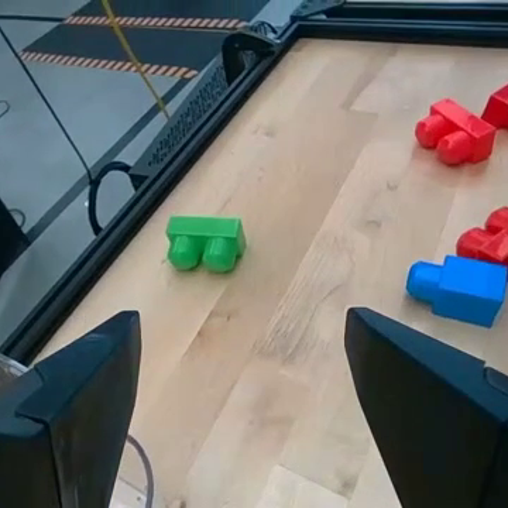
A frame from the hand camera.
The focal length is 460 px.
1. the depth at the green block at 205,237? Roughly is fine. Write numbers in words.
Thirty-nine centimetres.
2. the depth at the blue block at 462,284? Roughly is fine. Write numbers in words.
Thirty centimetres.
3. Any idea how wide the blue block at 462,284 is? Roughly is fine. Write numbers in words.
Four centimetres.
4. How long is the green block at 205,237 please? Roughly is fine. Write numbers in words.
Six centimetres.
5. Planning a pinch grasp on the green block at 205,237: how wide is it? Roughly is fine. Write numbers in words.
Four centimetres.
